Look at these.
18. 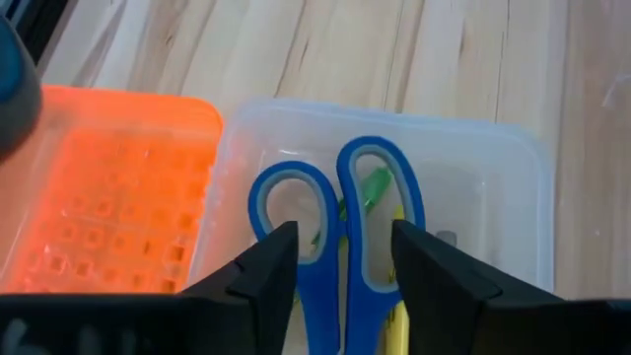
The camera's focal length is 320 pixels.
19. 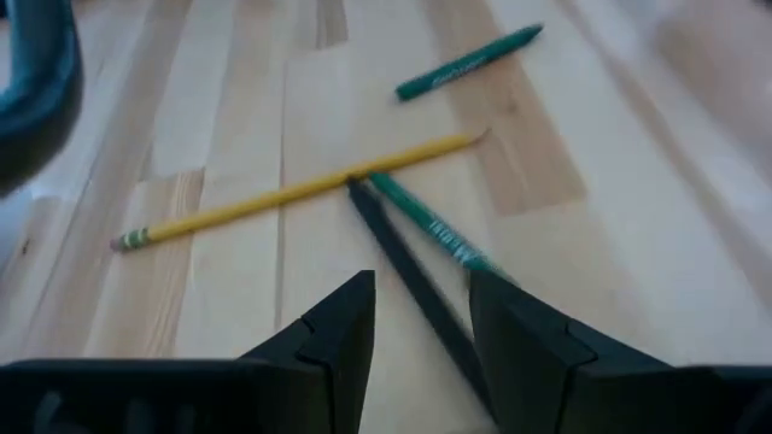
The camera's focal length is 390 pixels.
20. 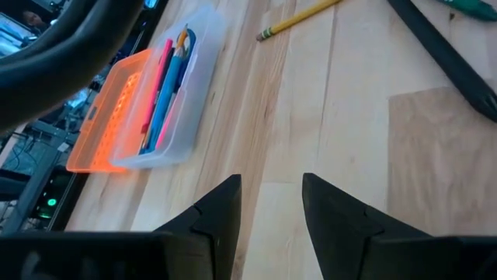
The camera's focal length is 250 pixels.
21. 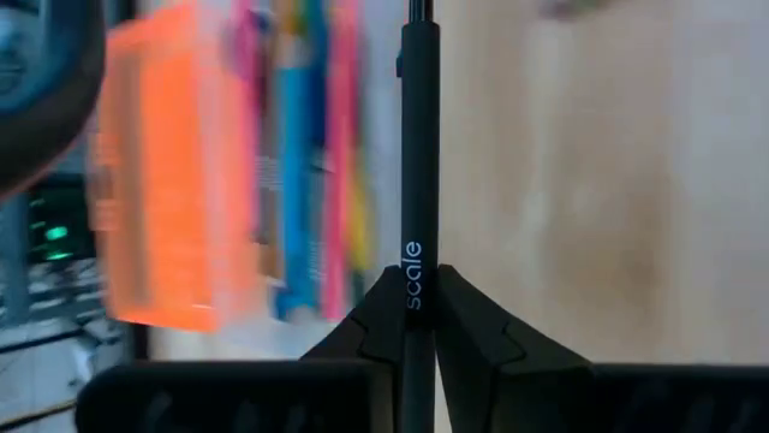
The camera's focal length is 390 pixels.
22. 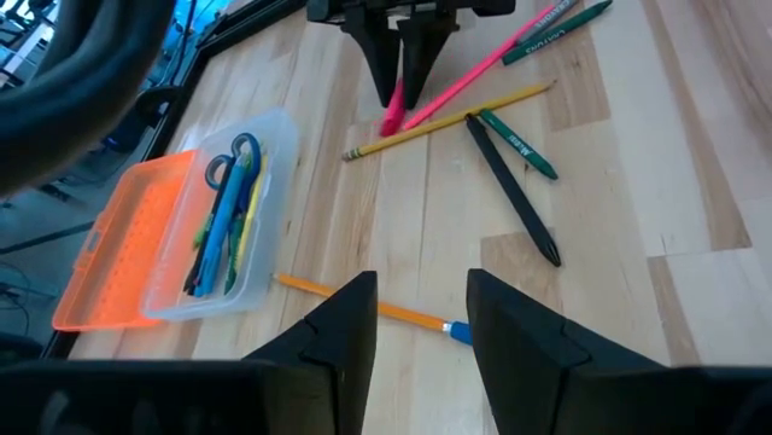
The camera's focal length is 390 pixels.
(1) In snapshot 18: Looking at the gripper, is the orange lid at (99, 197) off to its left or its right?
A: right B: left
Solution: B
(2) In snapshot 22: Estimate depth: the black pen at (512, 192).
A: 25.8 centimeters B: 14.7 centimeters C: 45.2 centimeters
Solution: A
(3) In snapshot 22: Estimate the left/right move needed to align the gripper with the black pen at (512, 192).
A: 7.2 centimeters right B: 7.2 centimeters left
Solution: A
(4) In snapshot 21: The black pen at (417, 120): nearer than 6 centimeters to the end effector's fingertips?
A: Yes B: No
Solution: A
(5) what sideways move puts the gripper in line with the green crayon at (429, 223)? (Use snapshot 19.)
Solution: 0.7 centimeters right
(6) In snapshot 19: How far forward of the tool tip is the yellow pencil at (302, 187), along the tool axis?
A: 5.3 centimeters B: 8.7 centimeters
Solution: B
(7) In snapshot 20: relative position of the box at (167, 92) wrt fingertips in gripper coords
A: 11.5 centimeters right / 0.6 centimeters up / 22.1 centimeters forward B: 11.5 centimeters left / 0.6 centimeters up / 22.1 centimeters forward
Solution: B
